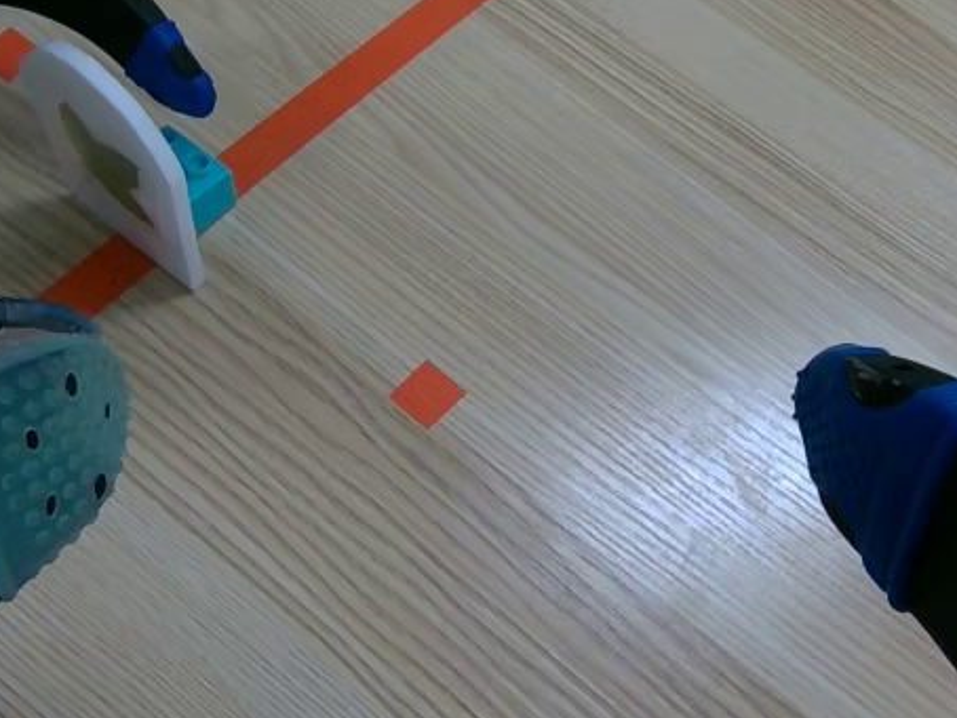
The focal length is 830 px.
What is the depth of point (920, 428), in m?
0.088
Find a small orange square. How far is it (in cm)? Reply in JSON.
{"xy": [428, 392], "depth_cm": 30.5}
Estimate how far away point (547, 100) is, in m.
0.369
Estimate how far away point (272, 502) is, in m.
0.281
